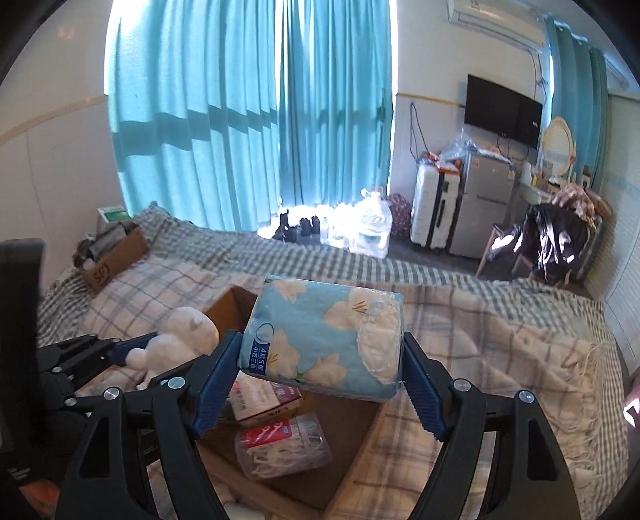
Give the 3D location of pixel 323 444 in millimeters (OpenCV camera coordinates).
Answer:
(4, 163, 187)

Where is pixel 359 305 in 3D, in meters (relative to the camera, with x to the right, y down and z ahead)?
(0.018, 0.017, 0.109)

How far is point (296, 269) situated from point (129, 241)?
45.1cm

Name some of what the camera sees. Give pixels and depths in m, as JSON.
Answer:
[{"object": "floral tissue pack", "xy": [324, 336], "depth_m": 0.103}, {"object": "floss-pick tub", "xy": [280, 444], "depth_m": 0.187}, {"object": "box", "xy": [344, 444], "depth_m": 0.228}]

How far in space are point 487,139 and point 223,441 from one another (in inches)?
88.29

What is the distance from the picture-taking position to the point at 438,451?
0.20 metres

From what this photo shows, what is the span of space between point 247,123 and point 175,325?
63.62 inches

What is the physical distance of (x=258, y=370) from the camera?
0.10m

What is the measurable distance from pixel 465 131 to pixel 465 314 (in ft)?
6.10

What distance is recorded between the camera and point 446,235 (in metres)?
1.63

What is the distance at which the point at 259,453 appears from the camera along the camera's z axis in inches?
7.09

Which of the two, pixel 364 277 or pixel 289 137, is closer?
pixel 364 277

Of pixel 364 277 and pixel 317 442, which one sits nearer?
pixel 317 442

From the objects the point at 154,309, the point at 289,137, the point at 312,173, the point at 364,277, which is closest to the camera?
the point at 154,309

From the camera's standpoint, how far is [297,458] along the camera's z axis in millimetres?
182

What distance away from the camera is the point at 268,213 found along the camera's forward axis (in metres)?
1.91

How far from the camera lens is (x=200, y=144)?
102.9 centimetres

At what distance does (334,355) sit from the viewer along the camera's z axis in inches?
3.88
